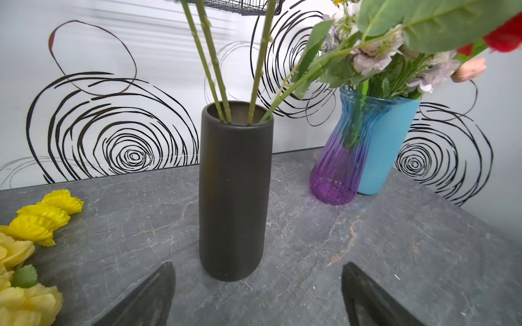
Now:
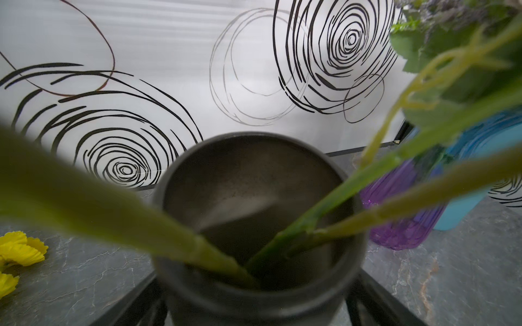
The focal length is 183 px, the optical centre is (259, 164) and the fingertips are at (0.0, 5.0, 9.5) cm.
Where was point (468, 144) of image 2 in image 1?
[366, 126]
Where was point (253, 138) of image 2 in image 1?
[234, 103]
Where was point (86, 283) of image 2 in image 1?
[116, 225]
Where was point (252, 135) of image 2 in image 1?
[234, 102]
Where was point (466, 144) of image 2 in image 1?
[365, 126]
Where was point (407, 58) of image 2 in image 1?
[331, 80]
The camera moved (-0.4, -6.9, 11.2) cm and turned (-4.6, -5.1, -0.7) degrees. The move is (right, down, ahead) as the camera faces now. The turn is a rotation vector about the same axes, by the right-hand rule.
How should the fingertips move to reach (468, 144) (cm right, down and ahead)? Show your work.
Same point in image 1: (366, 126)
Lens distortion: small
Without the rotation = (366, 126) rotated by (4.6, 5.1, 0.7) degrees = (392, 109)
Parallax in x = 392 - 468 = -76 px
Pixels from centre = 392 - 259 = 133 px
Depth = (focal length · move right - pixels from centre · move ahead) / parallax = (183 · (-0.4) - 133 · 11.2) / (-76) = (-73.2 - 1489.6) / (-76) = -1562.8 / (-76) = 20.6 cm
Right of the camera = (x - centre x) · depth / focal length = (468 - 259) · 20.6 / 183 = 23.5 cm
Down from the camera = (y - centre y) · depth / focal length = (144 - 164) · 20.6 / 183 = -2.3 cm
From the fingertips = (right, down, depth) - fingertips = (23.5, -2.3, 20.6) - (0.0, 5.0, 9.5) = (23.5, -7.3, 11.1) cm
If I closed now, would that point be between the fingertips? no
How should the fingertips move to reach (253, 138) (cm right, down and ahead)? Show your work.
Same point in image 1: (234, 103)
Lens distortion: small, but non-square pixels can throw off triangulation
Depth ≈ 8.9 cm
Right of the camera = (x - centre x) · depth / focal length = (253 - 259) · 8.9 / 183 = -0.3 cm
Down from the camera = (y - centre y) · depth / focal length = (138 - 164) · 8.9 / 183 = -1.3 cm
From the fingertips = (right, down, depth) - fingertips = (-0.3, -1.3, 8.9) - (0.0, 5.0, 9.5) = (-0.3, -6.3, -0.6) cm
If I closed now, would that point be between the fingertips? no
